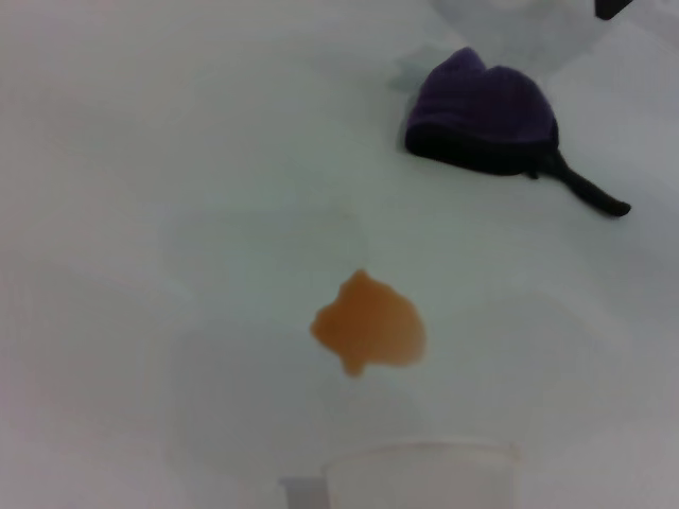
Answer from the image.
What's the z-distance of the rag at 483,109 from the camera? (in millimetres) Number only. Answer: 389
What's the z-distance of the surface at 222,366 from the camera? (in millimetres) Number only. Answer: 280
What's the z-distance of the blotch at 368,323 from the camera? (in millimetres) Number only. Answer: 311
What's the z-distance of the surface at 653,444 from the camera? (in millimetres) Number only. Answer: 306
What's the z-distance of the surface at 432,417 from the camera? (in millimetres) Number only. Answer: 289
What's the z-distance of the surface at 111,234 from the camera? (in millimetres) Number only. Answer: 309
What is the distance between the rag at 483,109 and the blotch at 368,323, measured point to point? (in millimetres) Number only. Answer: 161
